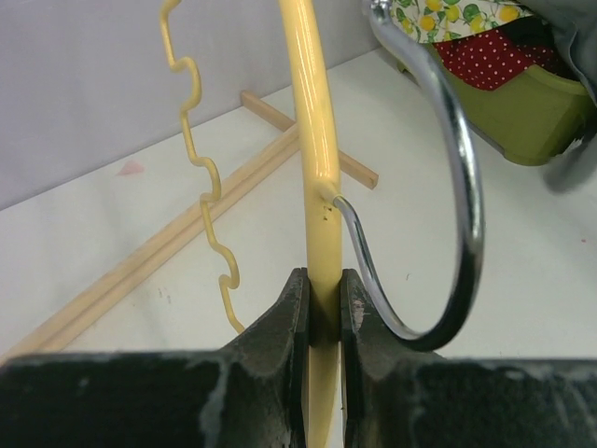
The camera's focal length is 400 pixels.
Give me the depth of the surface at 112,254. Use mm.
I'd estimate 551 mm.
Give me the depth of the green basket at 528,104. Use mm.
I'd estimate 489 mm.
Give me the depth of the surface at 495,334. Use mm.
I'd estimate 455 mm.
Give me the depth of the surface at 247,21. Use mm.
I'd estimate 582 mm.
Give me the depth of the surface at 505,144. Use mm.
I'd estimate 571 mm.
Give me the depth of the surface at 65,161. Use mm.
I'd estimate 599 mm.
